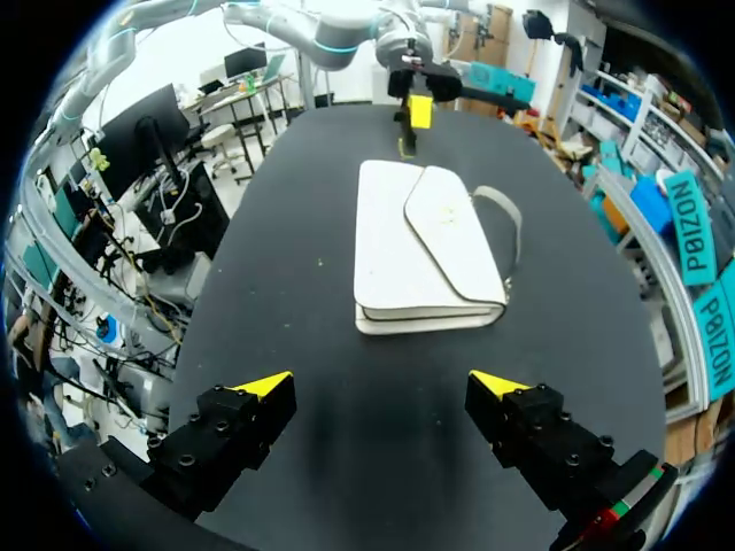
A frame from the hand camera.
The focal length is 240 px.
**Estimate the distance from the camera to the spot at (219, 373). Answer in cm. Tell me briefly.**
Roughly 19.5 centimeters.

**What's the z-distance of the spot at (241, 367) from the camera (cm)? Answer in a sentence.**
It's roughly 20.1 centimeters from the lens.

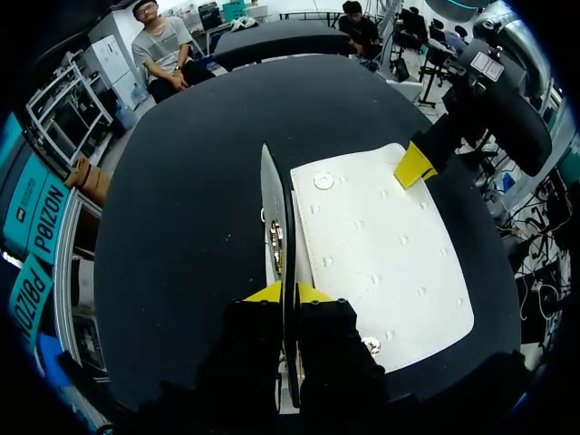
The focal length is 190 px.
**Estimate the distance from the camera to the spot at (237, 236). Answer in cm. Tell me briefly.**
Roughly 20.9 centimeters.

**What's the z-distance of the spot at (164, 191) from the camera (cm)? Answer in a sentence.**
It's roughly 25.6 centimeters from the lens.

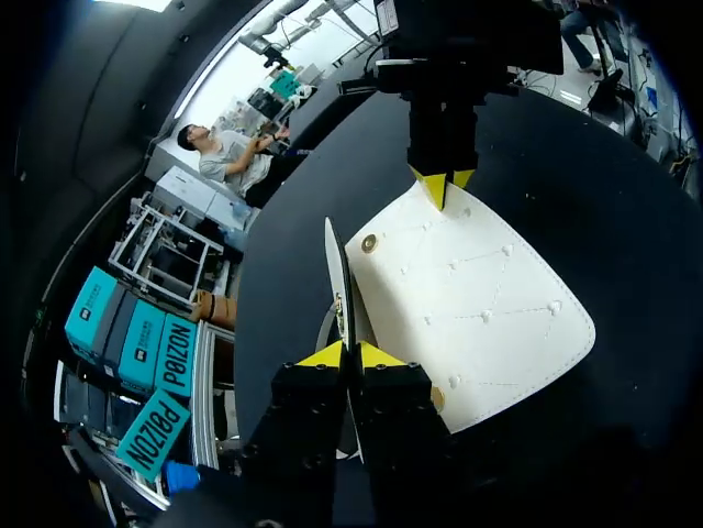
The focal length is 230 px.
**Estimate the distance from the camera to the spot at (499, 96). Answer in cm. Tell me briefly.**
Roughly 22.1 centimeters.

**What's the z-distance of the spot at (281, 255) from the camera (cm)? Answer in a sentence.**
It's roughly 44.5 centimeters from the lens.

